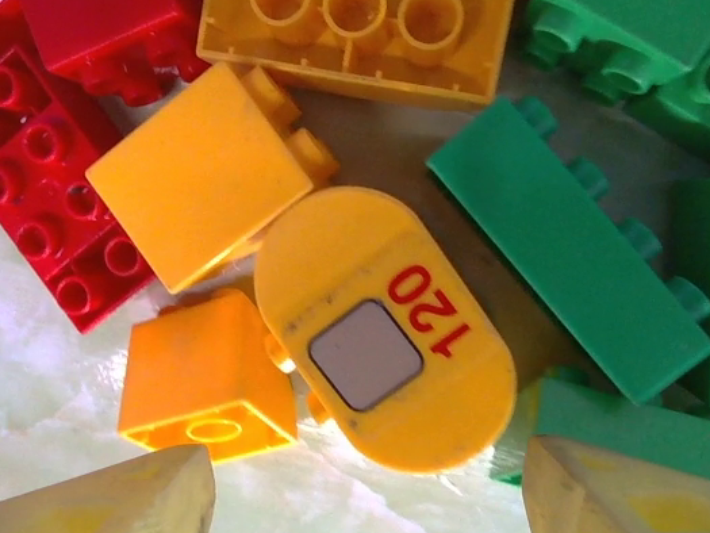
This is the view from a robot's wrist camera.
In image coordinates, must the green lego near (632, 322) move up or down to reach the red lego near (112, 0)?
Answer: up
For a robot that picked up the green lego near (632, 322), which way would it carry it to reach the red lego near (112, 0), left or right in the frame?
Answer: left
